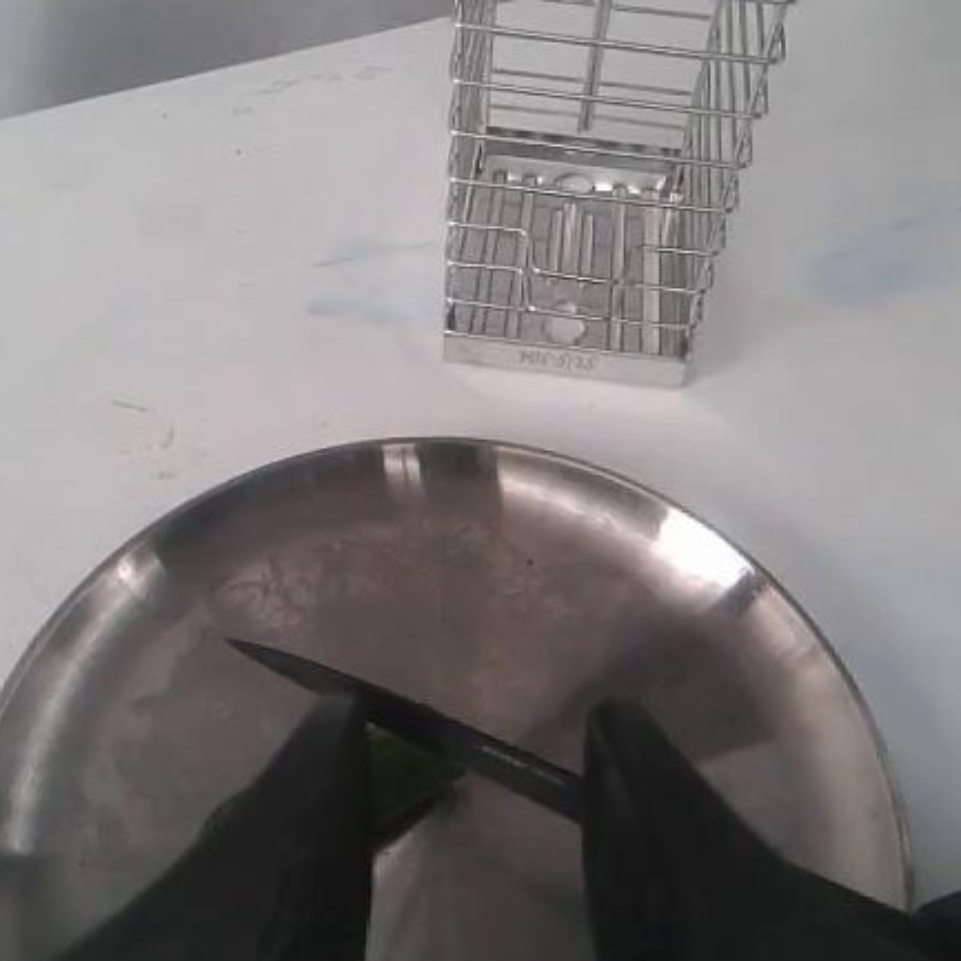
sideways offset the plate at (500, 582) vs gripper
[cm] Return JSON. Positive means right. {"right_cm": 1.0}
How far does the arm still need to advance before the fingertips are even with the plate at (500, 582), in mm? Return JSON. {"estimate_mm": 234}
